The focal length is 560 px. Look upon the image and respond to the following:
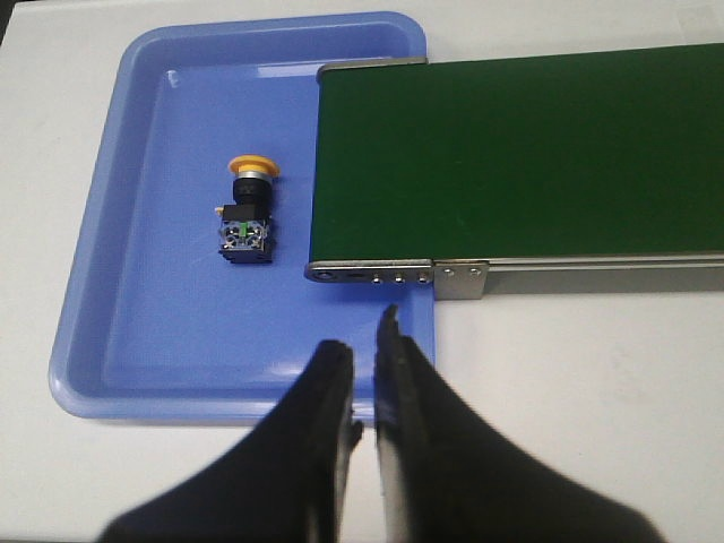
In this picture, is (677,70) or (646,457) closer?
(646,457)

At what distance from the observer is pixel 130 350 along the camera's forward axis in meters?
0.404

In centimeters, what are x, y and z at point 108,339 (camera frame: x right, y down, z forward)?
(-18.5, 6.6, 40.7)

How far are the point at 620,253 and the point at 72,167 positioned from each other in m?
0.423

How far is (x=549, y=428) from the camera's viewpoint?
1.146 ft

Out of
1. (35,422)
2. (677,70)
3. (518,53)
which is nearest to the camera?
(677,70)

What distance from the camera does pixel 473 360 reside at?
37.0 centimetres

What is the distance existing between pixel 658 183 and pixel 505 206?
0.089 metres

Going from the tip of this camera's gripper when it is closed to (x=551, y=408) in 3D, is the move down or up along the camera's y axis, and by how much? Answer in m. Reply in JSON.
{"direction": "down", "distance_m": 0.068}

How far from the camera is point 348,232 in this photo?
342mm

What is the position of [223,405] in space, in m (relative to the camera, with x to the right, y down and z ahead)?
(-0.087, 0.098, 0.351)

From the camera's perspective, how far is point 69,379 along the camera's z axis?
371 mm

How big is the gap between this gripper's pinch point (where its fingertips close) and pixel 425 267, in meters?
0.217

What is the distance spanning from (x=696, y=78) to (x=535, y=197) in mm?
131

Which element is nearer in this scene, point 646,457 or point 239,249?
point 646,457

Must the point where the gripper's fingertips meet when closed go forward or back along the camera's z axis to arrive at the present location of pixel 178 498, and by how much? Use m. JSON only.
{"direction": "back", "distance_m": 0.059}

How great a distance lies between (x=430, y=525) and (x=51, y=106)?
1.784 feet

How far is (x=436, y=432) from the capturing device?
0.075m

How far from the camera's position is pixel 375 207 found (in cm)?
34.7

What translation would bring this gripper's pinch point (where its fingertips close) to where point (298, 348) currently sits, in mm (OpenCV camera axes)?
(-45, 37, 273)

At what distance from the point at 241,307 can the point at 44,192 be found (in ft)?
0.670

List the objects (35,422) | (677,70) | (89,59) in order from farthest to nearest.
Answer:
(89,59) > (35,422) > (677,70)

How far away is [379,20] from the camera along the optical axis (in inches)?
17.62

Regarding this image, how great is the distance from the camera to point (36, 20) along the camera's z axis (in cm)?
54.2

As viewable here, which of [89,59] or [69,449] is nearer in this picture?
[69,449]

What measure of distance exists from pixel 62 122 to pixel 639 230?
18.23 inches

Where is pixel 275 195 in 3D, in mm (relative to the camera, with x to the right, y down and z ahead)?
(-69, -42, 440)
